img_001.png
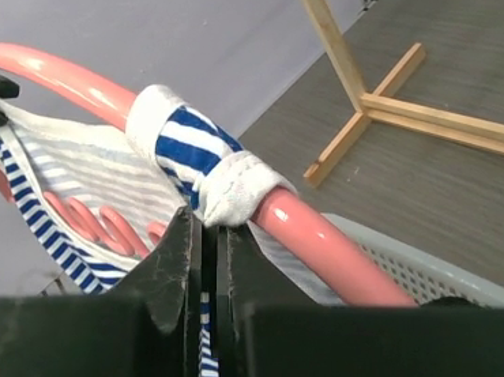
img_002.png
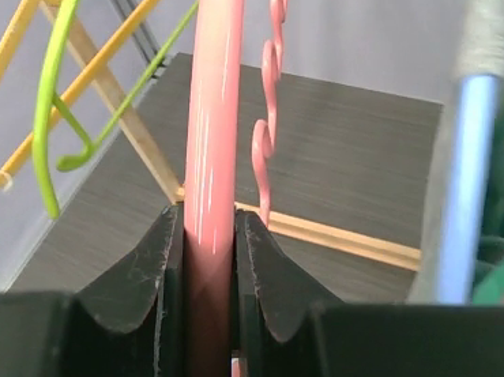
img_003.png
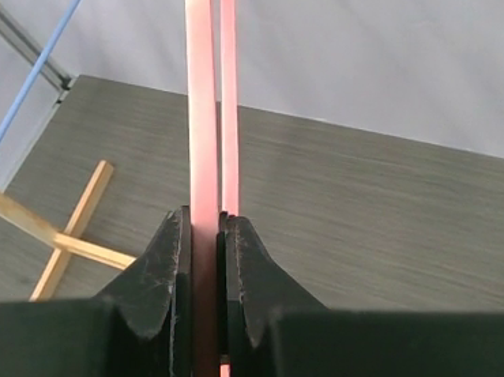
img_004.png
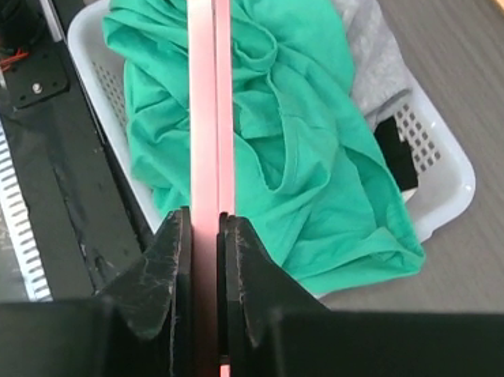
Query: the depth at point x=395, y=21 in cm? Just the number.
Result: 61.1
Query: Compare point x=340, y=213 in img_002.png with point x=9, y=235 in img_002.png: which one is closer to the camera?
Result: point x=340, y=213 in img_002.png
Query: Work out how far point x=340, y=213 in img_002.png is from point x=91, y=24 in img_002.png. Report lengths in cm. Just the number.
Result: 51.7
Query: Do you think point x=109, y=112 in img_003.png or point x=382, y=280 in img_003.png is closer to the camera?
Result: point x=382, y=280 in img_003.png
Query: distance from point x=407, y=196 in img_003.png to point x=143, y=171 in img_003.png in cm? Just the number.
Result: 37.5
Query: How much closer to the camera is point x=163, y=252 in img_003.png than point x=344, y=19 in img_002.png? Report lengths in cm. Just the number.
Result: 63.0
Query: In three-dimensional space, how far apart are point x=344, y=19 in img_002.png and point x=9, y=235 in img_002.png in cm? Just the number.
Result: 61.7
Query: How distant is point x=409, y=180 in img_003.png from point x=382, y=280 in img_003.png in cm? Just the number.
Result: 12.7
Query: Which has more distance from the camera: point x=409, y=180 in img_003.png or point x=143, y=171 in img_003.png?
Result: point x=143, y=171 in img_003.png
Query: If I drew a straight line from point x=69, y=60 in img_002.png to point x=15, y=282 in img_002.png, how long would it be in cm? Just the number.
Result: 36.1
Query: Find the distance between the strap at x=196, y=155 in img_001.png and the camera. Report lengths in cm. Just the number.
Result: 13.4
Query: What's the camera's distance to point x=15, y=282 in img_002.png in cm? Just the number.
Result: 79.5
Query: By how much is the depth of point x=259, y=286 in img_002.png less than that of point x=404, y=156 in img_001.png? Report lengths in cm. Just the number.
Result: 59.5
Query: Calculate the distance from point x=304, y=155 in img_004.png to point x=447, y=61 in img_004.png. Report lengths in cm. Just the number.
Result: 28.9
